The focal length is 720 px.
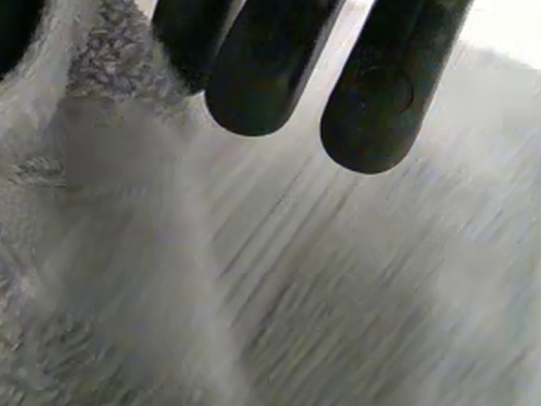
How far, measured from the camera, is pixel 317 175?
0.22m

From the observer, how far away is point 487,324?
193 millimetres

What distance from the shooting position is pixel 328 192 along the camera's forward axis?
212mm

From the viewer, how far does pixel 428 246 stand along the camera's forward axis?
0.21 metres

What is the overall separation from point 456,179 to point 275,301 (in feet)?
0.28

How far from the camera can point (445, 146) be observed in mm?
248

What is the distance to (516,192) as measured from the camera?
24.0 centimetres

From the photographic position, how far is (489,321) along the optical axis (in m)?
0.20

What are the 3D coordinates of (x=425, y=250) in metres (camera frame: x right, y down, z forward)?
(0.041, 0.012, 0.207)

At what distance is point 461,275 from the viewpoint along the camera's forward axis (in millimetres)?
203

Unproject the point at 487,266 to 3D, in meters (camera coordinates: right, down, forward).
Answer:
(0.058, 0.017, 0.210)

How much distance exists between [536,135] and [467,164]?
42 mm

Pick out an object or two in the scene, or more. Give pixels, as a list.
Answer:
- towel [26, 266]
